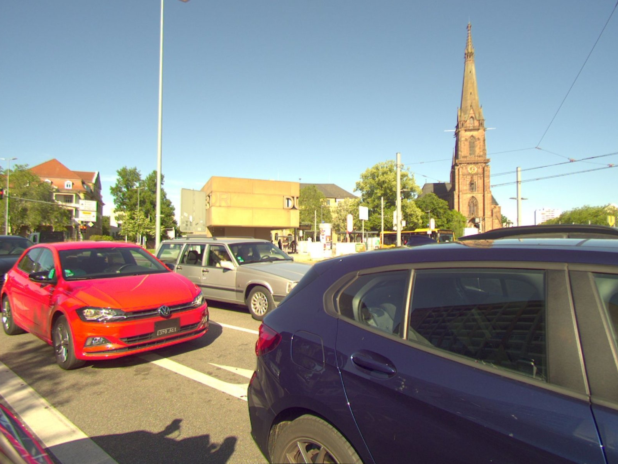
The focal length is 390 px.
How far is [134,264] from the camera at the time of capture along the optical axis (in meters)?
6.63

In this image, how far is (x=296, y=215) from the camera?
40787 millimetres

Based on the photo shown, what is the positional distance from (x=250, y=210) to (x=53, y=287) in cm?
3452

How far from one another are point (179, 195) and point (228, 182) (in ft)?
79.6

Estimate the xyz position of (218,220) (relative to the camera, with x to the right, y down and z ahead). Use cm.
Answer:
(-879, -114, 3779)

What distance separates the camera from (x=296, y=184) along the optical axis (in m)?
40.9

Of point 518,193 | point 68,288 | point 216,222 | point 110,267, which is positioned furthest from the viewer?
point 216,222

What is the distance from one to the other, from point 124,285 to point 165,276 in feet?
2.09

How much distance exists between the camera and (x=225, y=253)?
8.17 metres

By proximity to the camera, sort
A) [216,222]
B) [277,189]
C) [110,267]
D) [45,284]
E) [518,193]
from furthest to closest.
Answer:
1. [277,189]
2. [216,222]
3. [518,193]
4. [110,267]
5. [45,284]

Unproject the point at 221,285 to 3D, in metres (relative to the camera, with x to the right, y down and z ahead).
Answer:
(-1.63, 0.97, 7.25)

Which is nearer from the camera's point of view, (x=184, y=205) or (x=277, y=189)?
(x=184, y=205)

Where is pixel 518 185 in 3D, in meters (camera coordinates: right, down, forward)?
(16.34, -3.59, 29.86)

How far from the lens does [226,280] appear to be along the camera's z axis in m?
7.28

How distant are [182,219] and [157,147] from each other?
3.85 metres

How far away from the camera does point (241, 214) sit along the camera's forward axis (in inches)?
1520

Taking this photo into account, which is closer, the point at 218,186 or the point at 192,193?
the point at 192,193

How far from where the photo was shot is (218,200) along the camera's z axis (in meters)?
37.8

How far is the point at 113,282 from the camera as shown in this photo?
4.78 metres

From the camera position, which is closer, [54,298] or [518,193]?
[54,298]

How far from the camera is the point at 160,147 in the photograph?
16.5 m

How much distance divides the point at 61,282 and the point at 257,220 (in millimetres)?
34648

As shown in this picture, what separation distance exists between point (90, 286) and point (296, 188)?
1445 inches
